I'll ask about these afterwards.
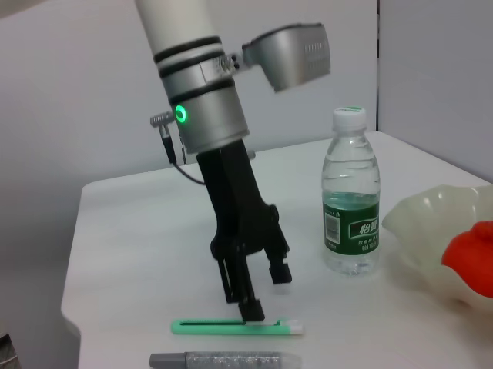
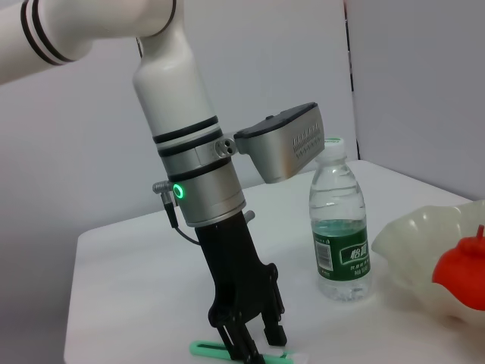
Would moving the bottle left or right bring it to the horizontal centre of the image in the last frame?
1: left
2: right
1

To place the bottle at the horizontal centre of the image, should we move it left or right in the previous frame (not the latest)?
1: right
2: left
2

